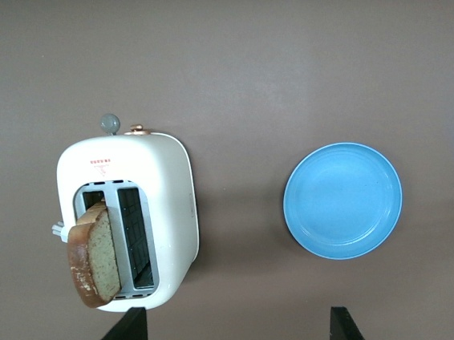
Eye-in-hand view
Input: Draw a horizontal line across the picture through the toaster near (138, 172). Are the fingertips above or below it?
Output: Below.
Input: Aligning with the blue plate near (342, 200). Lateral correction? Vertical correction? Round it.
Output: 15 centimetres right, 2 centimetres up.
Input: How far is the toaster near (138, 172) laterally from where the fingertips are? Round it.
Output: 13 centimetres left.
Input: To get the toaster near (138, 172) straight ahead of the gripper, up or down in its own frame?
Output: Up.
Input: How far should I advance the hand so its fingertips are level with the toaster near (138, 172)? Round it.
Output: 20 centimetres.
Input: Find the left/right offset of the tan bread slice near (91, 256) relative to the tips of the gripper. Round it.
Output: 17 centimetres left.
